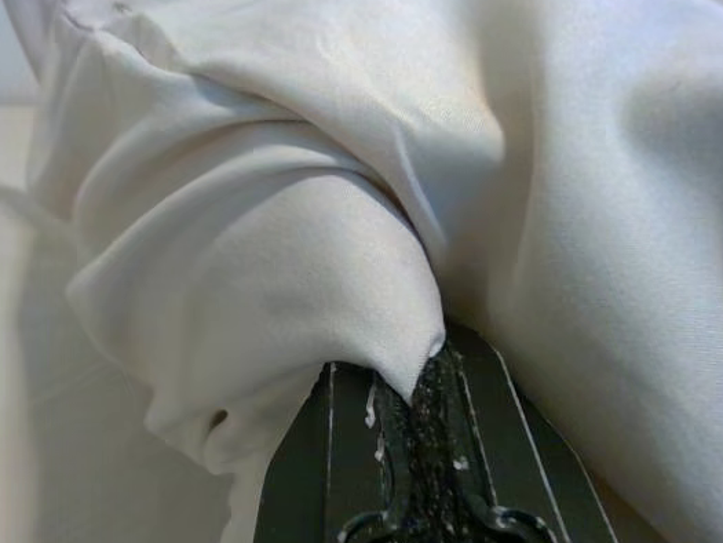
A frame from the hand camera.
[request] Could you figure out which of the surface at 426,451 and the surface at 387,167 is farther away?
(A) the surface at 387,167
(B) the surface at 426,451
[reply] (A) the surface at 387,167
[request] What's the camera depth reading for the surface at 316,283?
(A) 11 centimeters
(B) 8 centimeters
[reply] (B) 8 centimeters
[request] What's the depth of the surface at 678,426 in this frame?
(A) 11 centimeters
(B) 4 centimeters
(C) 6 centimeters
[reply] (C) 6 centimeters
